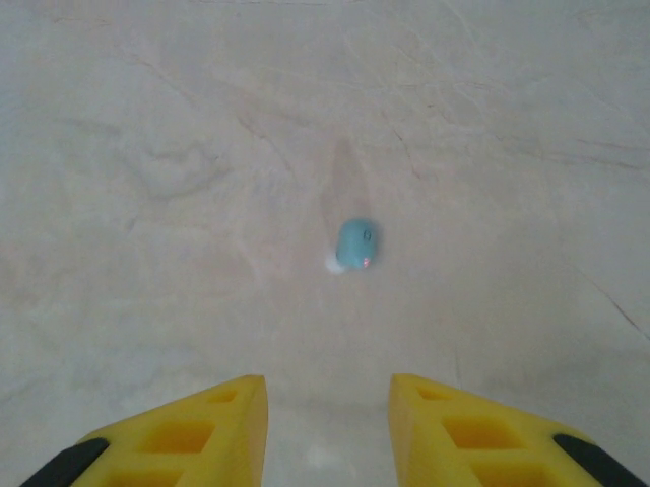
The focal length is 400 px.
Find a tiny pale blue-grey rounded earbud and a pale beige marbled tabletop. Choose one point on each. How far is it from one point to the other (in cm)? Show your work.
Tiny pale blue-grey rounded earbud: pixel (355, 245), depth ~ 17.2 cm
Pale beige marbled tabletop: pixel (152, 122), depth ~ 24.8 cm
Difference across the image ~ 14.2 cm
Depth difference = 24.8 - 17.2 = 7.6 cm
Total distance = sqrt(difference across the image**2 + depth difference**2) = sqrt(14.2**2 + 7.6**2) = 16.1 cm
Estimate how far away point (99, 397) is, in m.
0.270
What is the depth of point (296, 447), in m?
0.199
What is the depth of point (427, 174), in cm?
17.0
